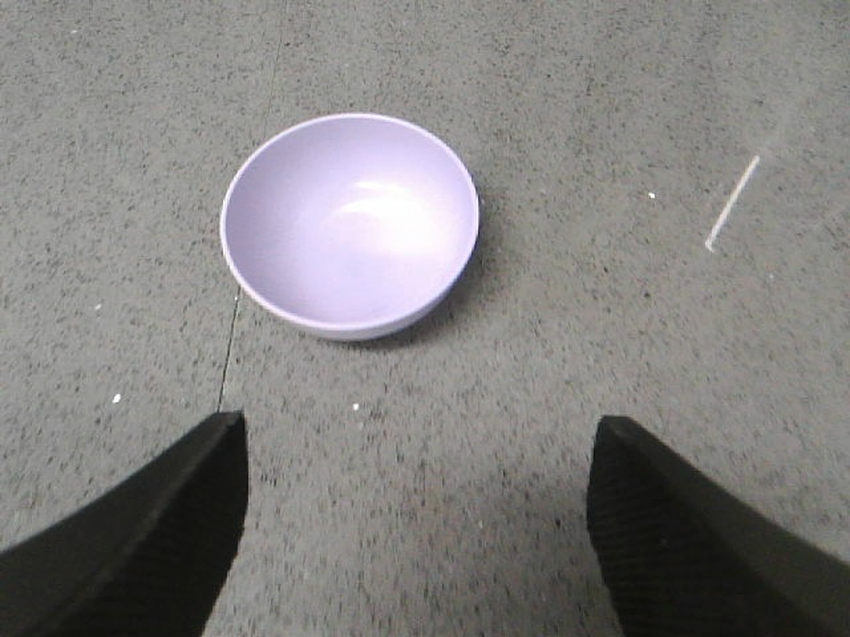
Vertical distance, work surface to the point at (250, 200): 4.5 centimetres.
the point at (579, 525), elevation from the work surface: 0.0 centimetres.
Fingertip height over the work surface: 21.4 centimetres.
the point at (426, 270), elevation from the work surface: 1.8 centimetres.
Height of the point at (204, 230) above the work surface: 0.0 centimetres.
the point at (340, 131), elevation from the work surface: 5.3 centimetres.
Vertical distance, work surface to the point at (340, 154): 4.1 centimetres.
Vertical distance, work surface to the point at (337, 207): 1.8 centimetres.
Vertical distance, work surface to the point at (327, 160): 3.8 centimetres.
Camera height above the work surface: 33.4 centimetres.
